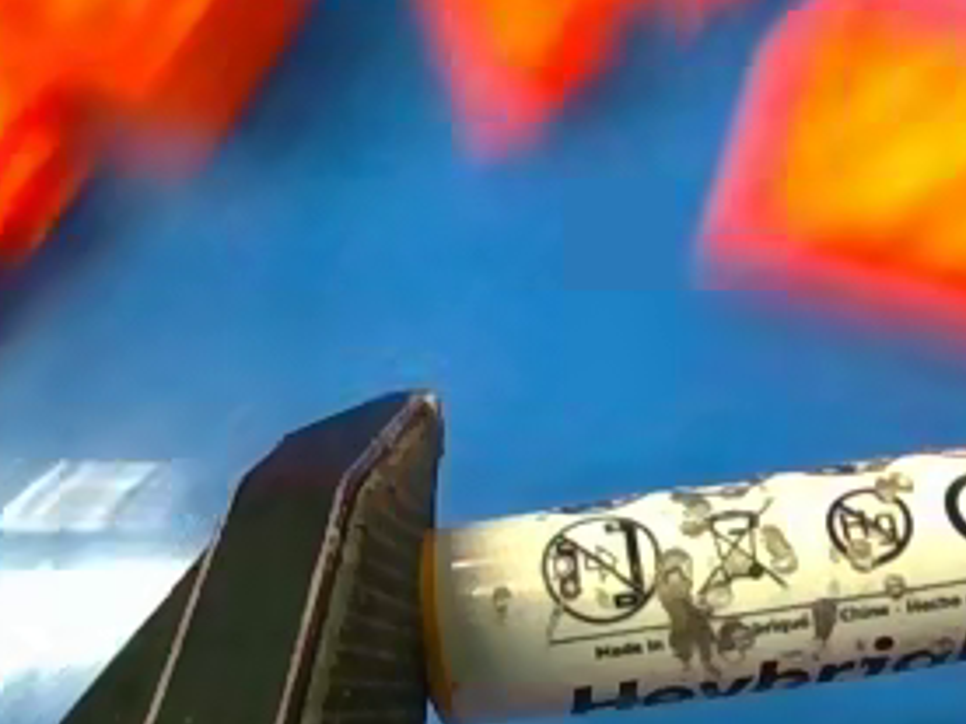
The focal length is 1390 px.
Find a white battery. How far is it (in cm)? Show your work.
Location: (796, 571)
Endpoints: (771, 478), (800, 682)
Span in pixels = sqrt((800 - 771)^2 + (682 - 478)^2) = 206 px
Physical span: about 1.4 cm
Distance from the camera = focal length * physical span / span in pixels = 1390 * 1.4 / 206 = 9.4 cm
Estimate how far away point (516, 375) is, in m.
0.15
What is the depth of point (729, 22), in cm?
17.6
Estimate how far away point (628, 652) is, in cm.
9.1
